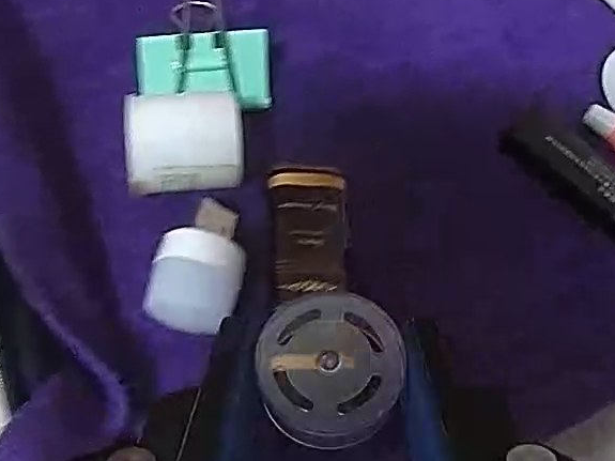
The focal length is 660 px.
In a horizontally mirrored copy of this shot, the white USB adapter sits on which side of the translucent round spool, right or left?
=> Right
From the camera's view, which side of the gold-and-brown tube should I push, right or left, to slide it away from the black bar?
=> Right
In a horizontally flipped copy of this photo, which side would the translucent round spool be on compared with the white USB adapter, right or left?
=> Left
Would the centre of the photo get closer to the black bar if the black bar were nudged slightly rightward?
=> No
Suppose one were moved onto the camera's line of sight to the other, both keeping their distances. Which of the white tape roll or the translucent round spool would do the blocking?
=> The translucent round spool
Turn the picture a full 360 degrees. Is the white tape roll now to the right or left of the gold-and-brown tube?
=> Left
